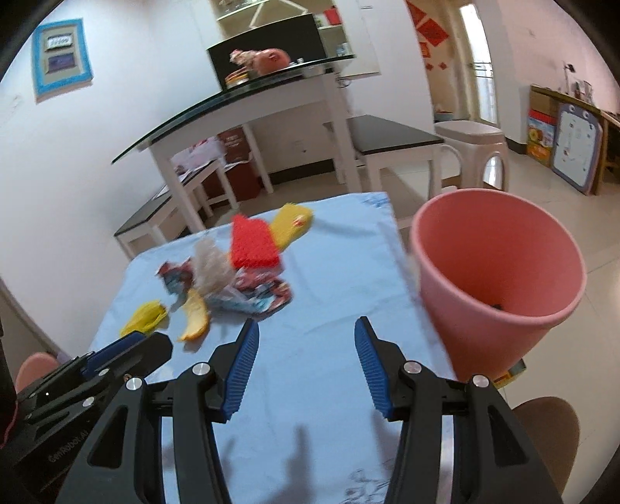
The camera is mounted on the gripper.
Query: What is the distance between the surface at (x=236, y=204) and the surface at (x=454, y=91), measured point to point?
Options: 303.7 cm | 152.9 cm
Result: 303.7 cm
Query: What's the distance between the surface at (x=418, y=234) and the surface at (x=143, y=271)?
Options: 96.4 cm | 376.9 cm | 190.7 cm | 48.8 cm
Result: 48.8 cm
Query: Tell me how far into the scene the surface at (x=178, y=227) sits, measured from the camera.
Options: 86.9 cm | 151.9 cm
Result: 151.9 cm
